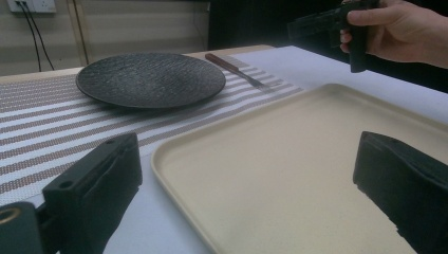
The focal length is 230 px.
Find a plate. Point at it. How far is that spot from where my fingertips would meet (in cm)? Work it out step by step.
Where the fingertips would meet: pixel (243, 142), depth: about 11.4 cm
Plate: pixel (142, 80), depth: about 35.6 cm
Ahead = object depth - fingertip depth = 35.6 - 11.4 = 24.2 cm
Right of the fingertips: about -13.7 cm
Down from the fingertips: about -7.9 cm
Total distance = sqrt(ahead^2 + right^2 + down^2) = sqrt(24.2^2 + (-13.7)^2 + (-7.9)^2) = 28.9 cm
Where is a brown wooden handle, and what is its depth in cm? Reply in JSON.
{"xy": [232, 66], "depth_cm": 47.1}
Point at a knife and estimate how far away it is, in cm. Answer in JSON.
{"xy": [210, 55], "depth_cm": 52.1}
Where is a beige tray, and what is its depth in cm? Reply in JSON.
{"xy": [254, 173], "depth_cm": 22.2}
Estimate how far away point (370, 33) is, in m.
0.353
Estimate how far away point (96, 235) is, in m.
0.064
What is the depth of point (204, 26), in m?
1.778
